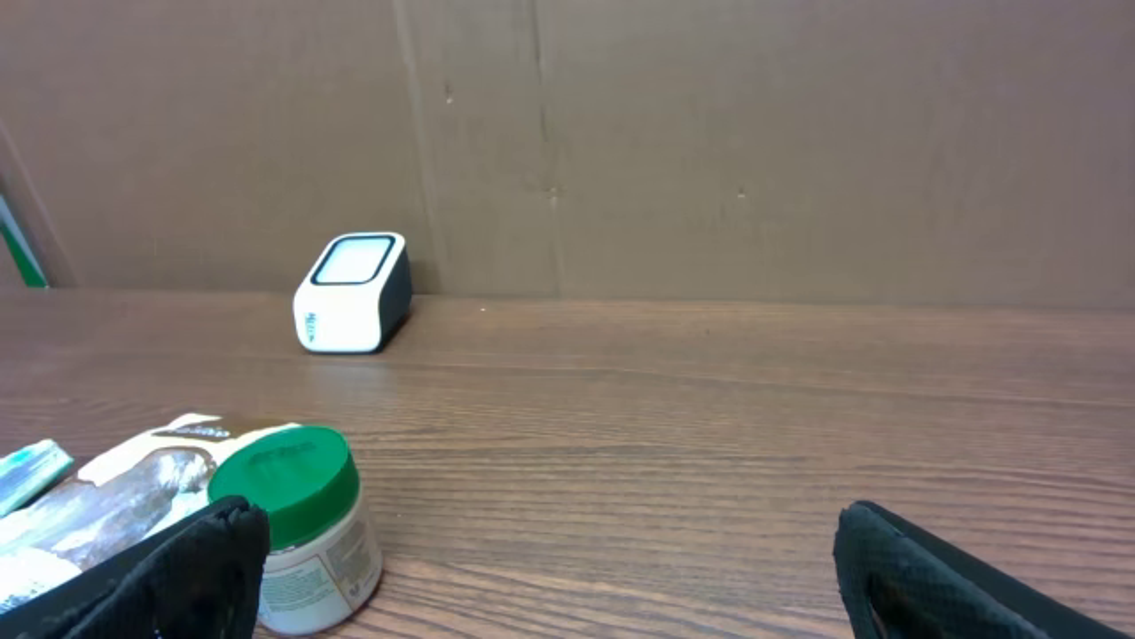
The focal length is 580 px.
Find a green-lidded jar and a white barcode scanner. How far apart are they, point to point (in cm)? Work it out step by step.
Green-lidded jar: pixel (293, 473), depth ≈ 27.5 cm
White barcode scanner: pixel (352, 295), depth ≈ 54.9 cm
Offset across the image ≈ 11.9 cm
Depth offset = 54.9 - 27.5 = 27.4 cm
Distance = √(offset across the image² + depth offset²) = √(11.9² + 27.4²) = 29.9 cm
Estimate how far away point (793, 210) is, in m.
0.56
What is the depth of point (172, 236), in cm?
78.3
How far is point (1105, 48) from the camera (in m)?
0.45
